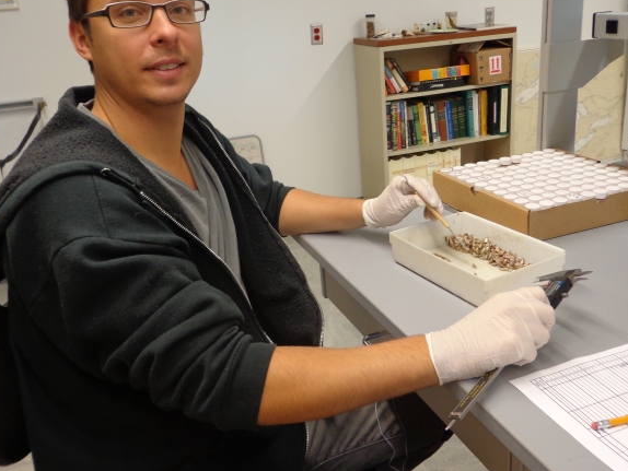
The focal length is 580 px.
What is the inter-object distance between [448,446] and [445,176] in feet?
3.18

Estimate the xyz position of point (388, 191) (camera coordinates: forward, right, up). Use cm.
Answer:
(127, 16, 10)

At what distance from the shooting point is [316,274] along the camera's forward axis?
9.98 ft

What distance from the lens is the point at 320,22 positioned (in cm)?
325

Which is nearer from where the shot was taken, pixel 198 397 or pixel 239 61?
pixel 198 397

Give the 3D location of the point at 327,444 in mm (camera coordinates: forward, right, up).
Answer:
(1122, 26, -392)

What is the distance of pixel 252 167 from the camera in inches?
54.5

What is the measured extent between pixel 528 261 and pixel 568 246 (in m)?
0.15

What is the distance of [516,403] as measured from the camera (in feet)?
2.44

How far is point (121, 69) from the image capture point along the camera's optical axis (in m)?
1.00

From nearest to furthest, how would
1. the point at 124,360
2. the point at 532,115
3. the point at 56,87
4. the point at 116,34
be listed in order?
the point at 124,360, the point at 116,34, the point at 56,87, the point at 532,115

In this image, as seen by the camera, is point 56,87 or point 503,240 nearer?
point 503,240

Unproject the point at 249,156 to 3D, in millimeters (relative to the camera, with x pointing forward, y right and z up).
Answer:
(3297, -362, 448)

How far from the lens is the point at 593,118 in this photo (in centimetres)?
403

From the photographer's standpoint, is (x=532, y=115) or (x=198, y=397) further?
(x=532, y=115)

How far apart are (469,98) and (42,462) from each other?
3129 millimetres

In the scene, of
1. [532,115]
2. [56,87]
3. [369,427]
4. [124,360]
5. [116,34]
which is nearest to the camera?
[124,360]

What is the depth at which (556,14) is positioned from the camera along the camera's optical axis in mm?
1492

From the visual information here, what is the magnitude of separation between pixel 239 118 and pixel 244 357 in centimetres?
264

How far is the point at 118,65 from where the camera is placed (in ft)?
3.26

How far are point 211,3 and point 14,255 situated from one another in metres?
2.56

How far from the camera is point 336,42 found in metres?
3.31

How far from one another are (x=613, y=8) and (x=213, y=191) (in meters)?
3.85
